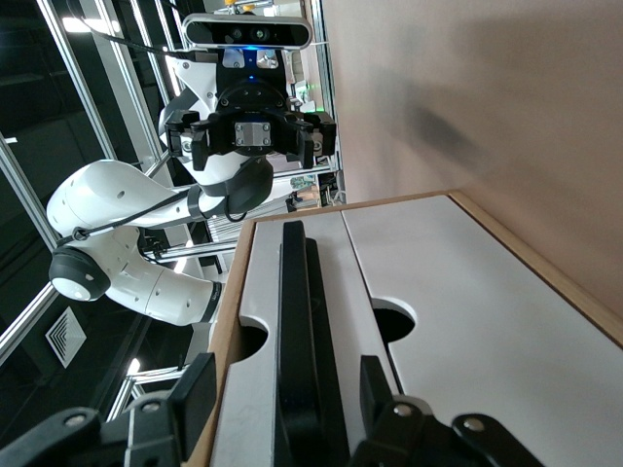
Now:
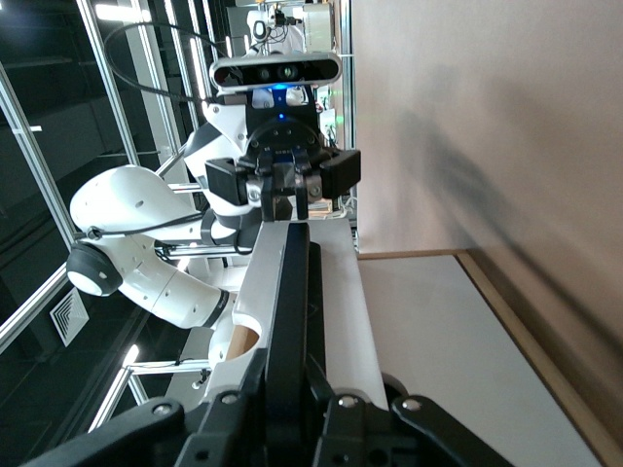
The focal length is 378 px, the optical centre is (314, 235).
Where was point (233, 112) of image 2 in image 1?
[203, 69]
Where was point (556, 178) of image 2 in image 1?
[542, 76]
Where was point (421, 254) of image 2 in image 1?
[412, 197]
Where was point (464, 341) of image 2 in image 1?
[465, 263]
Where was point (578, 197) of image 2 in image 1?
[568, 86]
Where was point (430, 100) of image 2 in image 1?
[407, 51]
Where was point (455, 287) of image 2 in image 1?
[449, 220]
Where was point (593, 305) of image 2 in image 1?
[593, 194]
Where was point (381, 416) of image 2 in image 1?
on the gripper
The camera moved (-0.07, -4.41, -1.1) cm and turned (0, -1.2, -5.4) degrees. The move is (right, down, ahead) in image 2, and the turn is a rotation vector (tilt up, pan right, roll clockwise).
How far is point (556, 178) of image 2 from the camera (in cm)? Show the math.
Same point in image 1: (542, 76)
Lens distortion: small
Corrected for the turn = (542, 76) rotated by (0, 1.2, 5.4) degrees = (567, 97)
Shift in y = 97 - 178 = -81 px
Pixels from centre = 97 - 235 = -138 px
Depth = (focal length × move down - pixels from centre × move ahead) / shift = (378 × (-4.41) - (-138) × (-1.1)) / (-81) = (-1666.98 - 151.8) / (-81) = -1818.78 / (-81) = 22.5 cm
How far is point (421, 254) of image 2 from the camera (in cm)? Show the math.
Same point in image 1: (412, 197)
Lens distortion: small
Corrected for the turn = (412, 197) rotated by (0, 1.2, 5.4) degrees = (424, 207)
Shift in y = 207 - 254 = -47 px
Pixels from centre = 207 - 235 = -28 px
Depth = (focal length × move down - pixels from centre × move ahead) / shift = (378 × (-4.41) - (-28) × (-1.1)) / (-47) = (-1666.98 - 30.8) / (-47) = -1697.78 / (-47) = 36.1 cm
